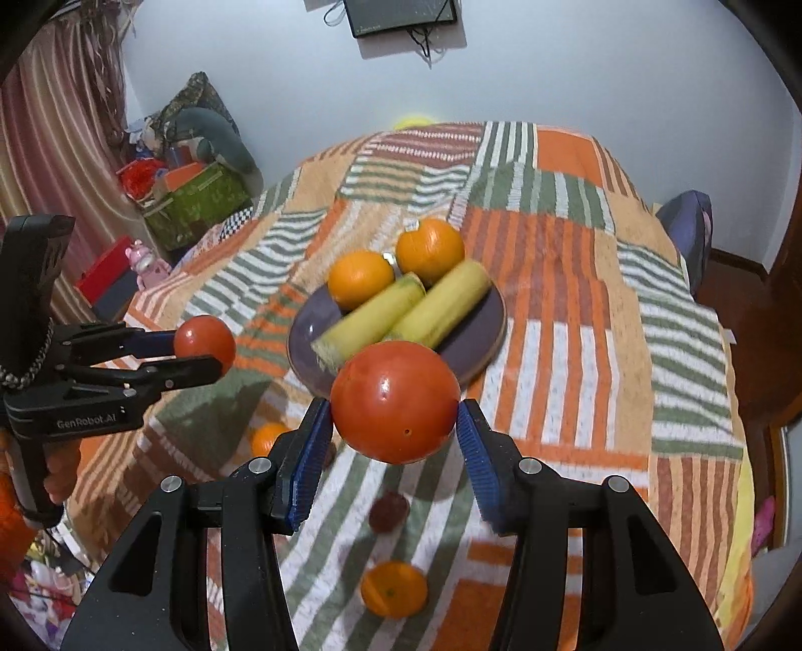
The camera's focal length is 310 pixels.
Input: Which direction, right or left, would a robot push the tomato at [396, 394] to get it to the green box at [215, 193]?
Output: left
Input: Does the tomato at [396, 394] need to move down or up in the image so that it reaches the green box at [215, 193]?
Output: up
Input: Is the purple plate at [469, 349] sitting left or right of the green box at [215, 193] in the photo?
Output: right
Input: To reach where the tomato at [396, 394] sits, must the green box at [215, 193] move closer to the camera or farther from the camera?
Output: closer
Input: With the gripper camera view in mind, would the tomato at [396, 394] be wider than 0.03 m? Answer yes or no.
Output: yes
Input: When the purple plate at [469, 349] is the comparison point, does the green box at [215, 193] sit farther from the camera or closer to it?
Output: farther
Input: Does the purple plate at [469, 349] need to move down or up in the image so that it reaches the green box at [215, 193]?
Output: up
